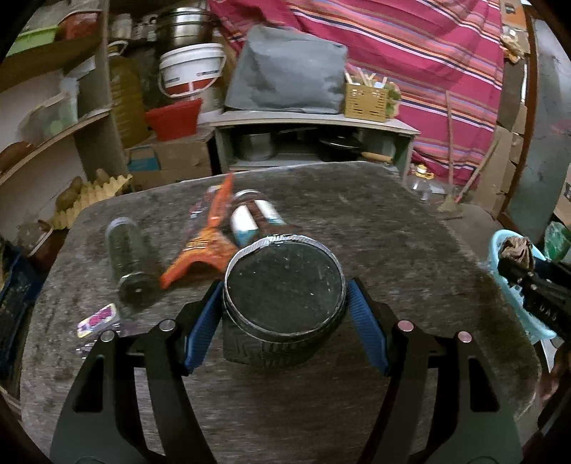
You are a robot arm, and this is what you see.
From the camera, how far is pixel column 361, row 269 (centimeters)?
Somewhere near 24.5cm.
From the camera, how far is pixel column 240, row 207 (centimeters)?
Somewhere near 26.7cm.
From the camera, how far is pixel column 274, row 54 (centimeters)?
Somewhere near 60.9cm.
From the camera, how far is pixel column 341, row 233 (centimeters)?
Somewhere near 29.4cm.
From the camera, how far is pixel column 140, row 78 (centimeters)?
Somewhere near 63.2cm.
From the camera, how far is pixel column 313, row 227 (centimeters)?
Somewhere near 30.5cm.
